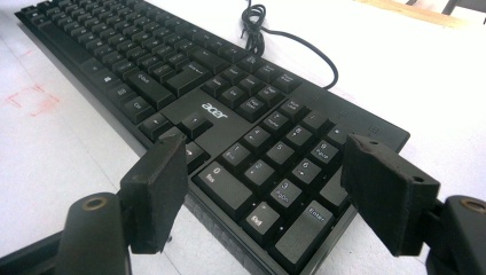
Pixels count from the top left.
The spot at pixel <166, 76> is 2.0cm above the tabletop.
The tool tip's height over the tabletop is 5.2cm.
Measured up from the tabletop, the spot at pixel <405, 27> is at 0.0cm.
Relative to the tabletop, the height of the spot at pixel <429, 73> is 0.0cm.
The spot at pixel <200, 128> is 1.8cm above the tabletop.
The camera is 14.0cm above the tabletop.
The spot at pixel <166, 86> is 1.7cm above the tabletop.
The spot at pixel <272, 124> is 2.1cm above the tabletop.
